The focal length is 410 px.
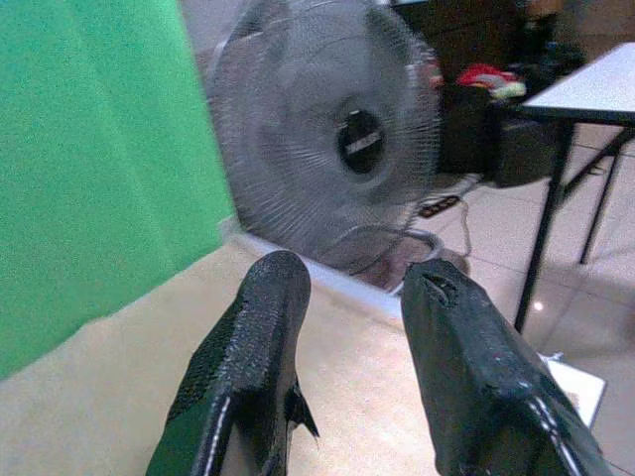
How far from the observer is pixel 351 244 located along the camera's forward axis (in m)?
0.72

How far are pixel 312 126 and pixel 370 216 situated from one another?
0.661ft

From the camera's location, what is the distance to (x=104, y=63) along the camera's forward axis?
322 millimetres

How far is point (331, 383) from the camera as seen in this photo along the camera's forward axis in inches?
10.83

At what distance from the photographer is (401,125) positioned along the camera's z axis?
64.9cm

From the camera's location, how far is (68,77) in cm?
30.8

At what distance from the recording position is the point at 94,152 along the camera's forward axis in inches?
13.13

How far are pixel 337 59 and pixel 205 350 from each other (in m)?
0.56

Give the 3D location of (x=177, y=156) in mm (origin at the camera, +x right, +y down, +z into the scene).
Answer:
(-134, -78, 383)

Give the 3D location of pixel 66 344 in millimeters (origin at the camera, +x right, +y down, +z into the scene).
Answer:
(-222, 94, 353)

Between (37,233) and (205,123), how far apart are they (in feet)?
0.57

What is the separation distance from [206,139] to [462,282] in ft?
1.20

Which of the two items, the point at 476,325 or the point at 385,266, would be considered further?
the point at 385,266

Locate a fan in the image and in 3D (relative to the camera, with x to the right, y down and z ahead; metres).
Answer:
[327,134], at (0.013, -0.146, 0.567)

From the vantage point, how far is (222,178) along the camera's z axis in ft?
1.39

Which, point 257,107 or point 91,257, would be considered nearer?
point 91,257

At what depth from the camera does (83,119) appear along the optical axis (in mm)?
322
